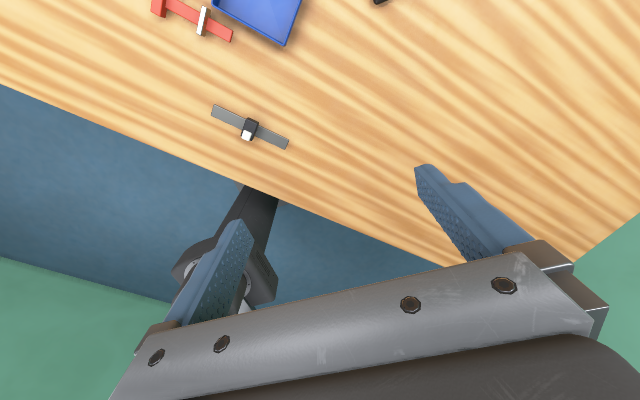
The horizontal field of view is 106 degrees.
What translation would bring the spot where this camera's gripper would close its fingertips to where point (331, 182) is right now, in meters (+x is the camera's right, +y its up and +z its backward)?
(0.025, 0.050, -0.477)

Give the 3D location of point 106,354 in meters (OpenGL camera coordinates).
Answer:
(-1.339, -0.969, -1.522)

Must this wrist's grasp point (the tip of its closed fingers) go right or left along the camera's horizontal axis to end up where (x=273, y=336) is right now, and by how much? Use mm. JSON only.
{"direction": "left", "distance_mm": 17}

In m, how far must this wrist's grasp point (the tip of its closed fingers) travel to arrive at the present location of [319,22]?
0.47

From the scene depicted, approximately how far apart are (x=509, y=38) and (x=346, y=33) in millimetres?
327

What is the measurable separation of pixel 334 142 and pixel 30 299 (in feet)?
7.49

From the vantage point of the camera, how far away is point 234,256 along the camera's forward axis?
13.6cm

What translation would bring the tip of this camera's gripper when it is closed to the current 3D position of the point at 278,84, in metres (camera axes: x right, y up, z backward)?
(-0.093, 0.251, -0.364)

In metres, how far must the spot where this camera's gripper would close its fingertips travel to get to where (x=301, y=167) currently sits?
0.47

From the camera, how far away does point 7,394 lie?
1.23 metres

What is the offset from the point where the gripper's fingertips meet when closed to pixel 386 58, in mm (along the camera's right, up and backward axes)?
(132, 295, -344)

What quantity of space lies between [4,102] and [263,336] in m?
2.00

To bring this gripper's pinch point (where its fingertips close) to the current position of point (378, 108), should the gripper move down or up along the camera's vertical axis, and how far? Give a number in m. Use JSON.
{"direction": "up", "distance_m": 0.210}

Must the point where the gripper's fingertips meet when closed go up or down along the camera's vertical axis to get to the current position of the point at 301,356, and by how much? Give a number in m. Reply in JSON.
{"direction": "down", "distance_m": 0.031}

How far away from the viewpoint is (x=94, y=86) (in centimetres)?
51.5

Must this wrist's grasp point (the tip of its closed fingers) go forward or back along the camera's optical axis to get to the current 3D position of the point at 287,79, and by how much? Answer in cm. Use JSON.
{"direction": "forward", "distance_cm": 36.0}

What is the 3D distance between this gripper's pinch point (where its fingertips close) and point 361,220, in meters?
0.55

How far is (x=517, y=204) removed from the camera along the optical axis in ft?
2.21

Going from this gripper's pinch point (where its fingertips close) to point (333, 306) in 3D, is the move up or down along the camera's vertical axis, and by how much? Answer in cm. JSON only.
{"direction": "down", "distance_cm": 2.4}

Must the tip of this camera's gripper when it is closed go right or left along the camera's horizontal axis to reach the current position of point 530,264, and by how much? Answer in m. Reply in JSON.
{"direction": "right", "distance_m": 0.044}
